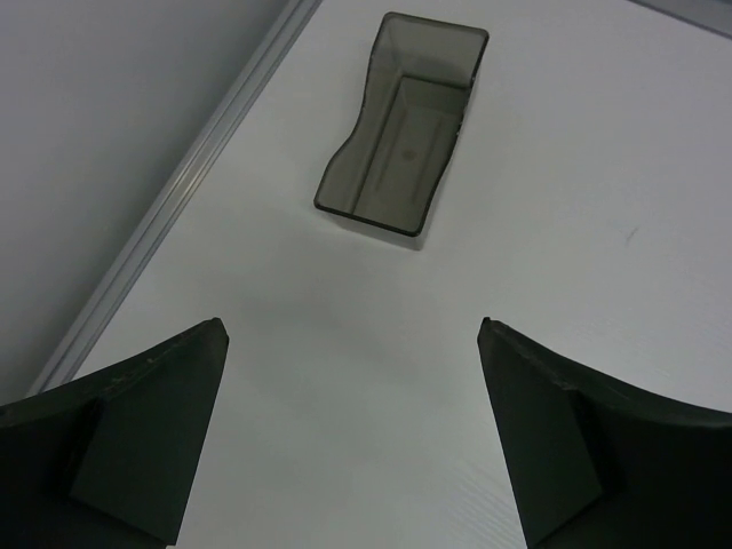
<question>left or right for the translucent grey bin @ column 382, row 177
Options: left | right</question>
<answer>right</answer>
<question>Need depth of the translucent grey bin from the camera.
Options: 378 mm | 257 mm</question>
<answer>378 mm</answer>
